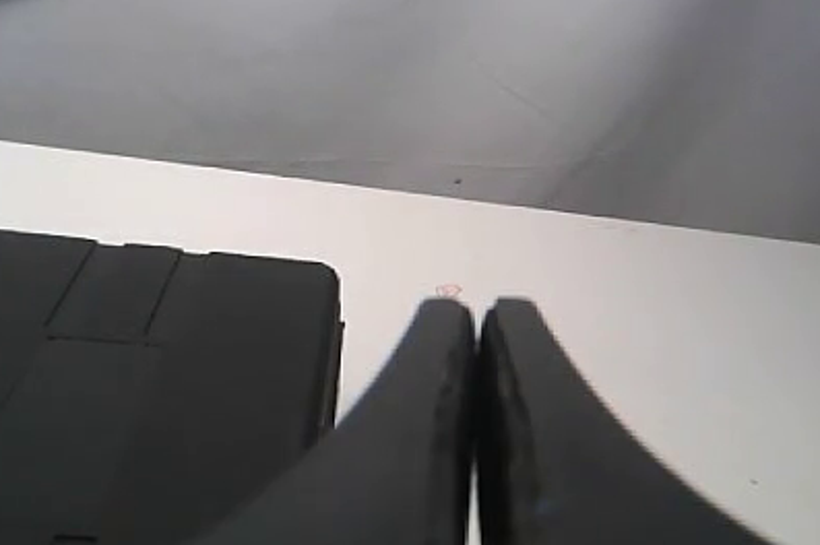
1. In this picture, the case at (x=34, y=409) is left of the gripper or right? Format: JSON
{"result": "left"}
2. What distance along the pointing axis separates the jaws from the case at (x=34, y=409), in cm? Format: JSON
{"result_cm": 21.0}
